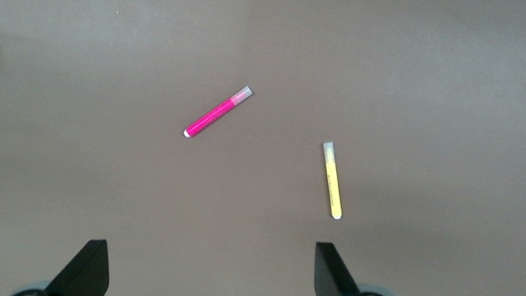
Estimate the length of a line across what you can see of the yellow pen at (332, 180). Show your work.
Physical size ~ 13.4 cm
Edge pixels: (328, 142), (337, 219)
Size in pixels = sqrt((337 - 328)**2 + (219 - 142)**2) = 78 px
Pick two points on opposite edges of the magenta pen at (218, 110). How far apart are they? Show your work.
Physical size ~ 13.5 cm
Edge pixels: (184, 135), (250, 89)
Size in pixels = sqrt((250 - 184)**2 + (135 - 89)**2) = 80 px
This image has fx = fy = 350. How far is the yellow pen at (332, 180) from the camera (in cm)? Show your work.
Depth = focal length * physical size / size in pixels = 350 * 13.4 / 78 = 60.1 cm
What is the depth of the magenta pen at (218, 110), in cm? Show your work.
Depth = focal length * physical size / size in pixels = 350 * 13.5 / 80 = 59.1 cm
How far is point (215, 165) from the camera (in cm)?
61.0
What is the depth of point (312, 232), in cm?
61.7
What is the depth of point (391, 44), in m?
0.58
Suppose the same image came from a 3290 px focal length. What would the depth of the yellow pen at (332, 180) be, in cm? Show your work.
Depth = focal length * physical size / size in pixels = 3290 * 13.4 / 78 = 565.2 cm
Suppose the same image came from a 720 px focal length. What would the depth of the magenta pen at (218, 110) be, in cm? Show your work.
Depth = focal length * physical size / size in pixels = 720 * 13.5 / 80 = 121.5 cm
